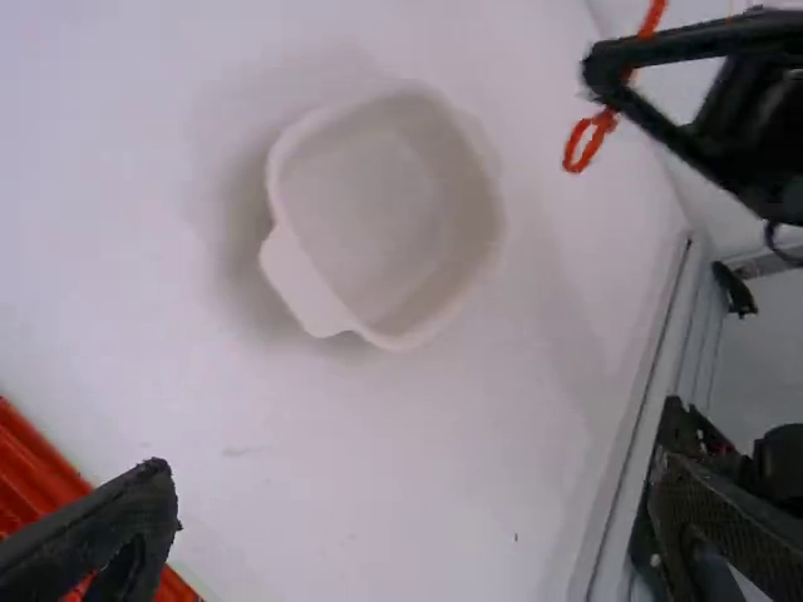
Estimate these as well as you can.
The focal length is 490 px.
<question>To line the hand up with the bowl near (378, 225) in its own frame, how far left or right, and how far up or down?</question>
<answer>To line the gripper up with the bowl near (378, 225) in its own frame, it should move 2.4 cm to the left and 2.7 cm down.</answer>
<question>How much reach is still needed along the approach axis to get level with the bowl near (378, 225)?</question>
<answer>Ignoring sideways offset, the bowl is ahead of the fingertips along the gripper's pointing direction by 26.2 cm.</answer>
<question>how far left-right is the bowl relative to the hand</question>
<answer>With respect to the gripper tips, the lateral displacement of the bowl is 2.4 cm to the left.</answer>
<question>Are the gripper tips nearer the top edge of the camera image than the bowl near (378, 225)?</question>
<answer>No.</answer>
